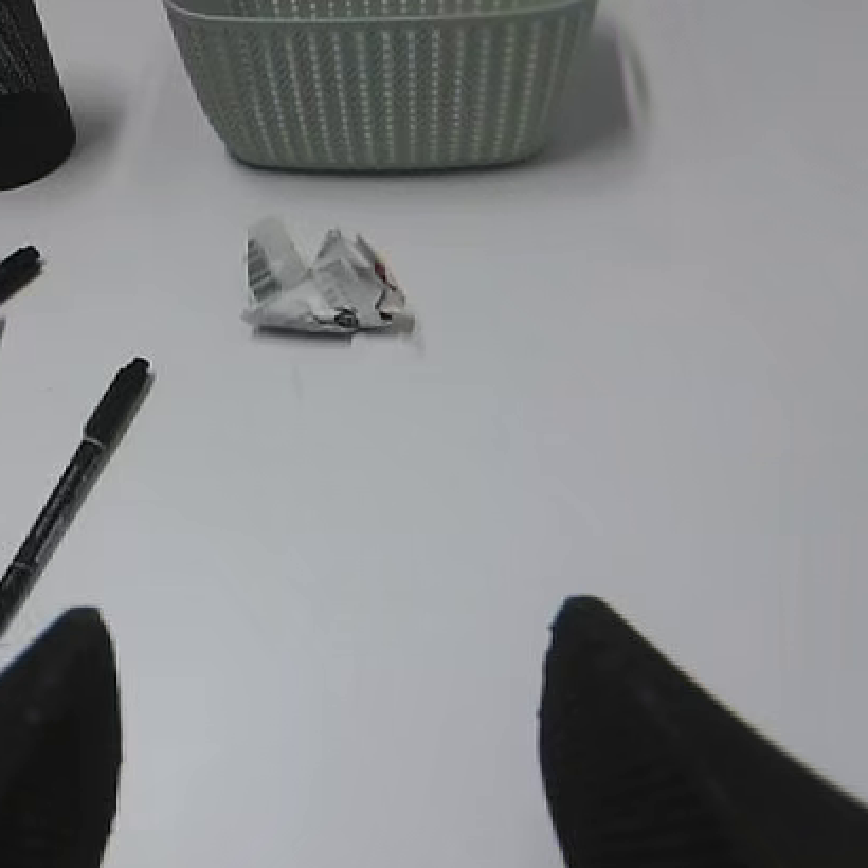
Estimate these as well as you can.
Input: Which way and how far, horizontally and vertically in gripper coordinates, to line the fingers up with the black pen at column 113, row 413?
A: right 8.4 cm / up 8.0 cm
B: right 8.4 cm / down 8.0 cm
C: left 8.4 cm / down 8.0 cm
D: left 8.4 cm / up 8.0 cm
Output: C
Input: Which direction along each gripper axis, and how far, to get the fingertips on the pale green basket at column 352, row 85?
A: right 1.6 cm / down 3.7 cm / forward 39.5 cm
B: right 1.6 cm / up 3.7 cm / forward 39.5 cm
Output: B
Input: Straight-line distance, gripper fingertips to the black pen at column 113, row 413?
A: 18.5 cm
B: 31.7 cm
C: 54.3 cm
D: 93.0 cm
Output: B
